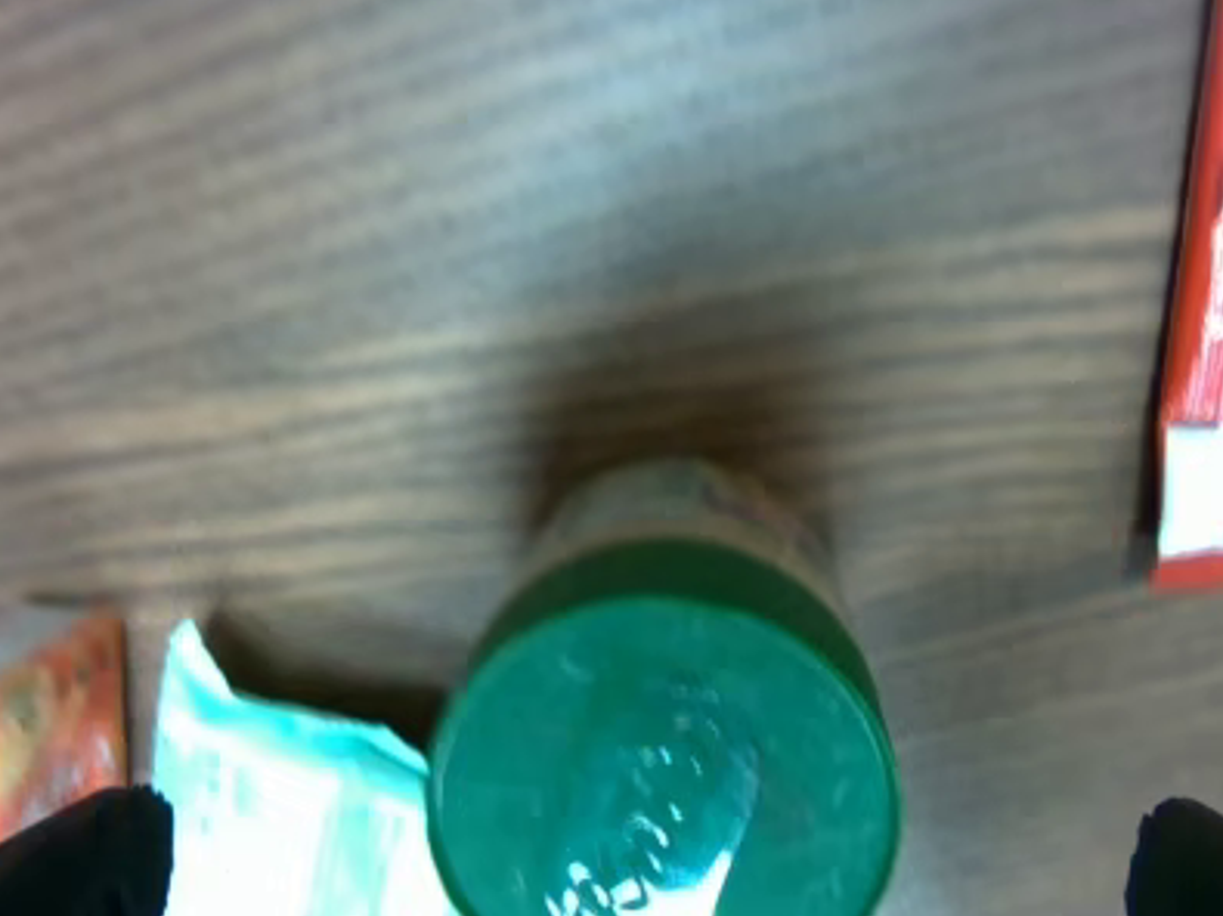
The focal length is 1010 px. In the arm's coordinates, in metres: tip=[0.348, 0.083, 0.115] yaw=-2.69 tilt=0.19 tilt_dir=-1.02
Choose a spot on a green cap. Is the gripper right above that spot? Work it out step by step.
Green cap: pixel (661, 750)
Going straight down, the gripper lands at: (662, 687)
Error right in the picture ≈ 0.000 m
Error up in the picture ≈ -0.008 m
Picture right, in the arm's axes = (cos(yaw), sin(yaw)) = (cos(-2.69), sin(-2.69)) = (-0.900, -0.436)
Picture up, in the arm's axes = (-sin(yaw), cos(yaw)) = (0.436, -0.900)
Move = error right * picture right + error up * picture up = 0.000 * (-0.900, -0.436) + (-0.008) * (0.436, -0.900) = (-0.003, 0.007) m
Target = tip + move = (0.348, 0.083) + (-0.003, 0.007) = (0.345, 0.090) m
Length of the move = sqrt((-0.003)^2 + 0.007^2) = 0.008 m
Lined up (within 0.02 m)? 0.008 < 0.02, so yes
